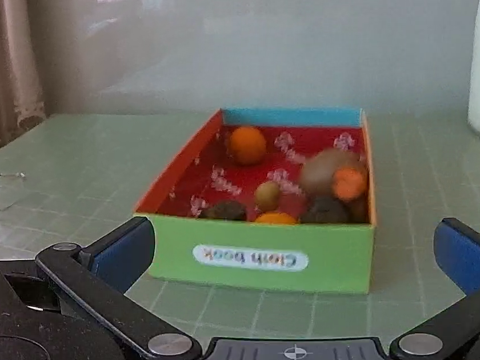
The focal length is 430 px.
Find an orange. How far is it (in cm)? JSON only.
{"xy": [246, 145], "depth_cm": 45.5}
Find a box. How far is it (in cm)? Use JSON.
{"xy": [313, 258], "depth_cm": 26.4}
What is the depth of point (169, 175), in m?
0.34
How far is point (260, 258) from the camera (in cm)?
26.9
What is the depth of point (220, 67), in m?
0.65
